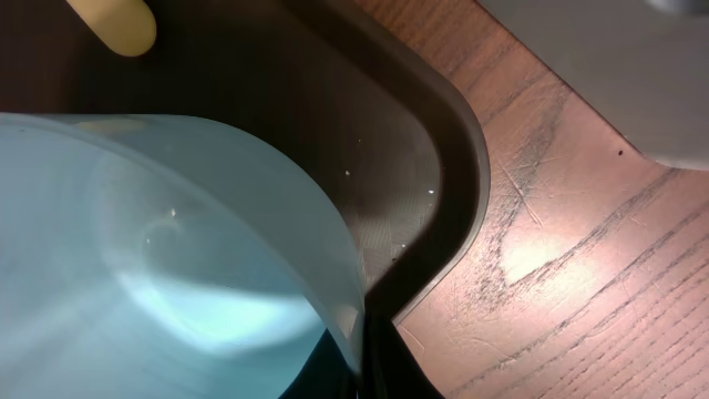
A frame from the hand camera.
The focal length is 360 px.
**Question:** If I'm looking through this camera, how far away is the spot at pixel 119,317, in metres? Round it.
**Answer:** Somewhere near 0.12 metres.

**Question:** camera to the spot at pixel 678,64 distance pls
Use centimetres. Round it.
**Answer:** 12 centimetres.

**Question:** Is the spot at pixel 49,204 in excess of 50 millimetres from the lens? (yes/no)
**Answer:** yes

